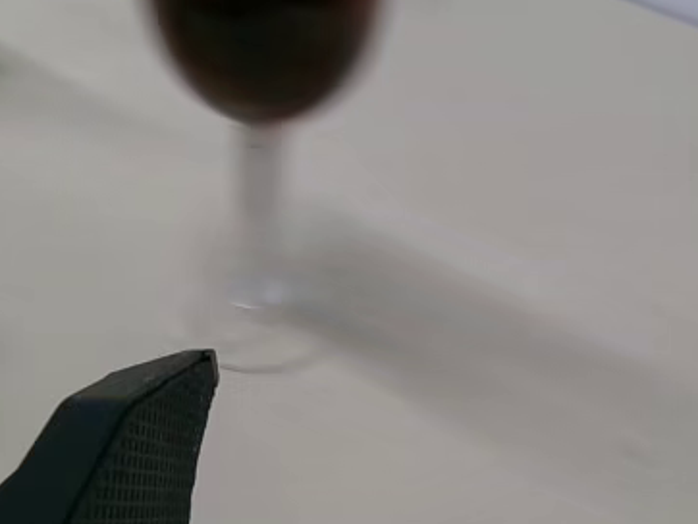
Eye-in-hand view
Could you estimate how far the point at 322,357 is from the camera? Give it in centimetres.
31.7 centimeters.

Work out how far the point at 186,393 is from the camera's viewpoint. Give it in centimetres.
9.3 centimeters.

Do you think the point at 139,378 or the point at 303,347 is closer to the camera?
The point at 139,378.

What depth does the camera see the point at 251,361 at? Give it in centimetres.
31.2 centimeters.

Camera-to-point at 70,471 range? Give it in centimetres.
6.7 centimeters.

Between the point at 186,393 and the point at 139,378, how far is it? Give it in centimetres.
0.8 centimeters.

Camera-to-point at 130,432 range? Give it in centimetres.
7.5 centimeters.

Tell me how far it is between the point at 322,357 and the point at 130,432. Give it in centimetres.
24.4 centimeters.

